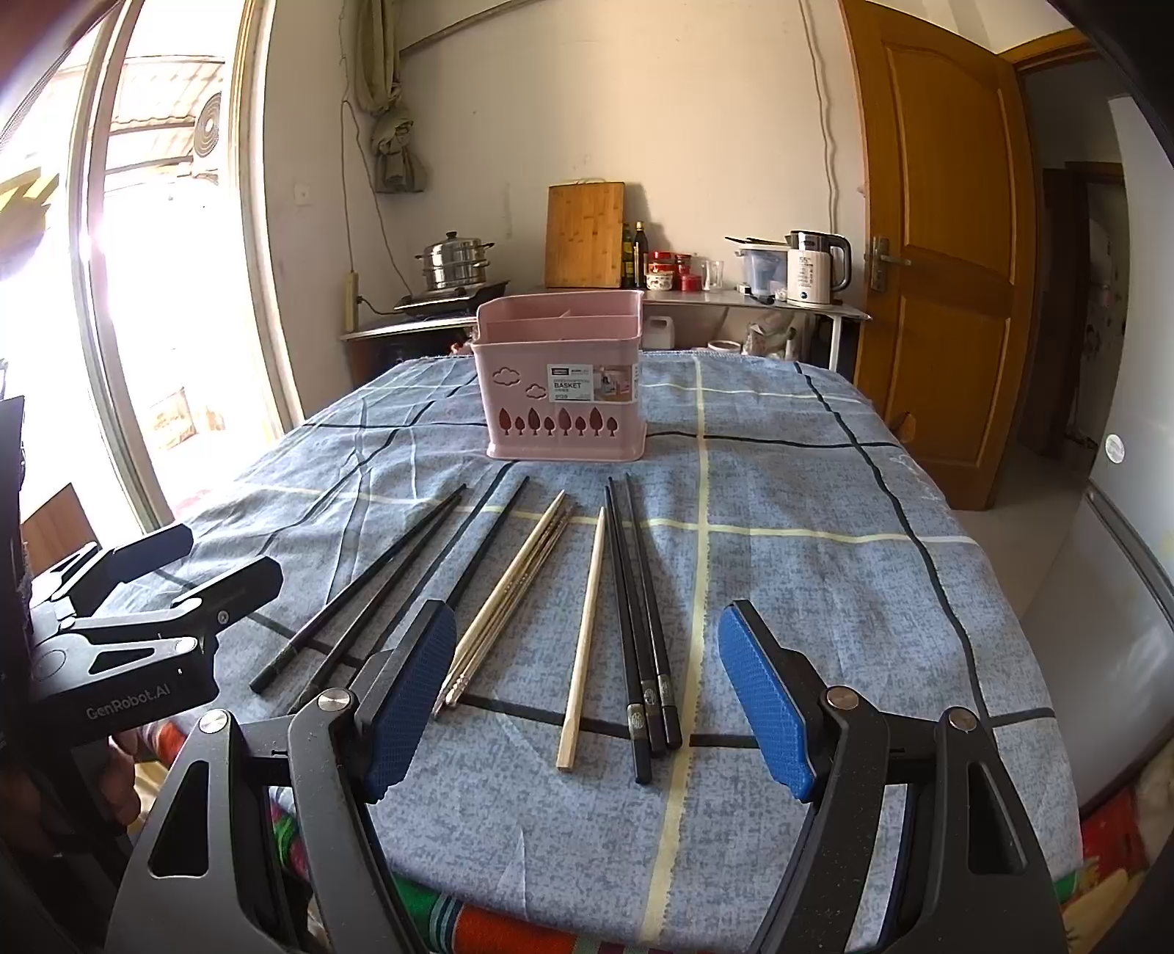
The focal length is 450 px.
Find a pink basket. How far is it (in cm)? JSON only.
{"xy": [556, 359], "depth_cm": 36.3}
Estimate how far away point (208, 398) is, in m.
2.675
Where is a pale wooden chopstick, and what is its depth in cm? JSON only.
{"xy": [569, 740], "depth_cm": 17.4}
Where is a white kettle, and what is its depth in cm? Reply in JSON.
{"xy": [808, 256], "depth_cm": 106.7}
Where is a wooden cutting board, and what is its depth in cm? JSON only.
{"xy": [585, 213], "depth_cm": 150.4}
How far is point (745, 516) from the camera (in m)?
0.309
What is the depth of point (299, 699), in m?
0.187
